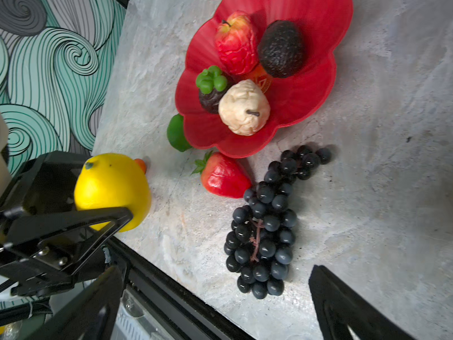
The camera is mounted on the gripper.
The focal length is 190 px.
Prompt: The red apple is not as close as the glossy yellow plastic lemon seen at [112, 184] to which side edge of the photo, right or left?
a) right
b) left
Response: b) left

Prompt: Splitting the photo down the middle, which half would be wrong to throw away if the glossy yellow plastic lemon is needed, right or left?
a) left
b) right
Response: a) left

